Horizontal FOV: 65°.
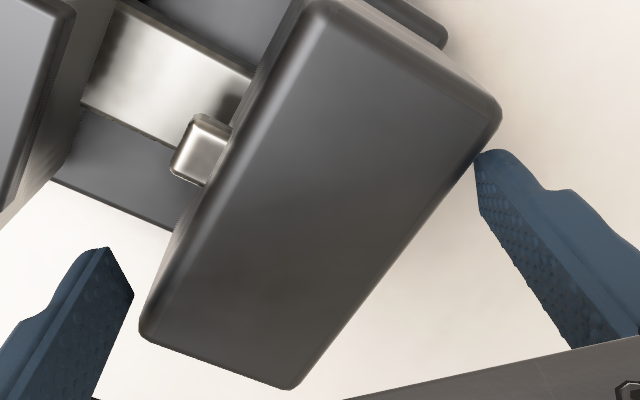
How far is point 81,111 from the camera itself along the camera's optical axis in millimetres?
182

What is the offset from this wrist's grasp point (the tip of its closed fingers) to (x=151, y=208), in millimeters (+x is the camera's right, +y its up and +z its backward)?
(-63, 5, -57)

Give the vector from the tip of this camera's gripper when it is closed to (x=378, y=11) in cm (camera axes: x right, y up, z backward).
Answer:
(2.7, 7.0, -1.1)

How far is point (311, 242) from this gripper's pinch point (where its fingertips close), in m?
0.016

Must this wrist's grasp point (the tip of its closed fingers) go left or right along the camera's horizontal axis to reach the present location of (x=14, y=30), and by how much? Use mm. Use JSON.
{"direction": "left", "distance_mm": 56}

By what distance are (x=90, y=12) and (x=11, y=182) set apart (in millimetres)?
51

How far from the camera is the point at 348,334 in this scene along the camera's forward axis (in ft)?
0.926

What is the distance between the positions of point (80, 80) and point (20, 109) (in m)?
0.052

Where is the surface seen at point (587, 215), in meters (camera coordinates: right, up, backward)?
(0.057, -0.003, -0.107)

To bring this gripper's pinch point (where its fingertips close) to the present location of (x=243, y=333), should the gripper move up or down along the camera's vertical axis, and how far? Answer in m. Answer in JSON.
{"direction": "down", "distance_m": 0.032}

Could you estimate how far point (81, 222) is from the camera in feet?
0.790

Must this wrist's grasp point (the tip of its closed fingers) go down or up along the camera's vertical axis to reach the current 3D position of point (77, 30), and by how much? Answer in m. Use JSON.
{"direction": "up", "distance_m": 0.054}

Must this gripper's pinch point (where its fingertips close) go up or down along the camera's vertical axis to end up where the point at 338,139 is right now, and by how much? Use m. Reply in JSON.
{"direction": "up", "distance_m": 0.024}

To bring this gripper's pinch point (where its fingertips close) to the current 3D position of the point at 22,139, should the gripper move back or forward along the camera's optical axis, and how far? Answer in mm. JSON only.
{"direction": "back", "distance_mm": 37}

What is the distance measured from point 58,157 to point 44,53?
0.274 ft

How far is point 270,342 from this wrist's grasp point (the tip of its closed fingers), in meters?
0.036

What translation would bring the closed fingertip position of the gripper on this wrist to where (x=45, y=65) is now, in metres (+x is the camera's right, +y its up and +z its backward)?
(-0.052, 0.038, 0.045)

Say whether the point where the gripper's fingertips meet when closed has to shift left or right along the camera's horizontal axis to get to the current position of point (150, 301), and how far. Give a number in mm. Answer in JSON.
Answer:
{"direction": "left", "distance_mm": 43}

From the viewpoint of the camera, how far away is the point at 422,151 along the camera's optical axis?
0.419ft

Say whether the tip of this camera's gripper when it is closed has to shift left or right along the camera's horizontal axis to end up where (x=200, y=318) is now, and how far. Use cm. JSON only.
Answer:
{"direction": "left", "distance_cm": 2.8}
